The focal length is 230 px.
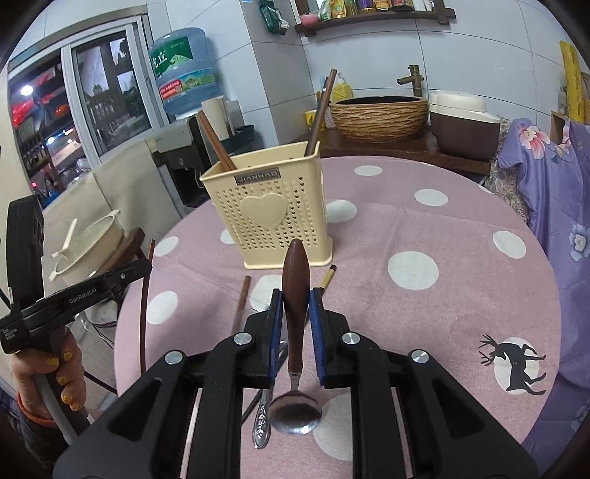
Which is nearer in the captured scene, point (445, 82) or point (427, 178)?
point (427, 178)

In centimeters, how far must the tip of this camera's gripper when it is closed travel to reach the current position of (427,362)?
8.3

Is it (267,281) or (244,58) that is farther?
(244,58)

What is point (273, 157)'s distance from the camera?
0.287m

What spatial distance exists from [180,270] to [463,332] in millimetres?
437

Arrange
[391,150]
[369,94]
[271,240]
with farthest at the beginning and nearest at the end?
1. [369,94]
2. [391,150]
3. [271,240]

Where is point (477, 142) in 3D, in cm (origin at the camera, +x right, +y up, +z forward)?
(49.4, 25.9, 42.7)

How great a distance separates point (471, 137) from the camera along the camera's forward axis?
0.428 m

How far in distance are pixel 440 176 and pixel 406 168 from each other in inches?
3.61

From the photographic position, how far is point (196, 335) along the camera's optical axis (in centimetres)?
25.5

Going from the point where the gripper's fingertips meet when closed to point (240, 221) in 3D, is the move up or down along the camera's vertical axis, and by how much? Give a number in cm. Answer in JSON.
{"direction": "up", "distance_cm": 5.7}

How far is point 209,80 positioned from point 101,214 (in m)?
0.723

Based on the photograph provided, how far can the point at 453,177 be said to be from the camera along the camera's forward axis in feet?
1.379

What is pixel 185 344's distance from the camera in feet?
0.806

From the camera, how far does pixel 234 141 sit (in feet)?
2.524

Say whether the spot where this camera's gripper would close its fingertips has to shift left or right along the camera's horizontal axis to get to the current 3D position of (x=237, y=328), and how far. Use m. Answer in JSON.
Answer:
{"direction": "left", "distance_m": 0.071}

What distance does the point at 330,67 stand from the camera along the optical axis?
888 millimetres

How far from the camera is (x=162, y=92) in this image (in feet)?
2.192

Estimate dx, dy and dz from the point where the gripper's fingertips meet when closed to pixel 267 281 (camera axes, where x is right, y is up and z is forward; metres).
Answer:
(-0.039, -0.023, 0.178)

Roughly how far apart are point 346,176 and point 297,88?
27.37 inches

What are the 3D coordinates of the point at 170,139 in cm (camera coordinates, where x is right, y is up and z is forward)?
(-51.2, 40.5, 76.4)

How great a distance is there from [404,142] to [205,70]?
2.663ft

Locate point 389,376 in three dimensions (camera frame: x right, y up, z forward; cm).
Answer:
(3.2, -4.7, 6.3)

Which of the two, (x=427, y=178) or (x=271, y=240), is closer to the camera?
(x=271, y=240)

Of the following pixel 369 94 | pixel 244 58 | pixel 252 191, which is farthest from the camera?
pixel 369 94

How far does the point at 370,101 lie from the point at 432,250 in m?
0.837

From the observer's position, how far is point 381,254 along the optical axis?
0.298 meters
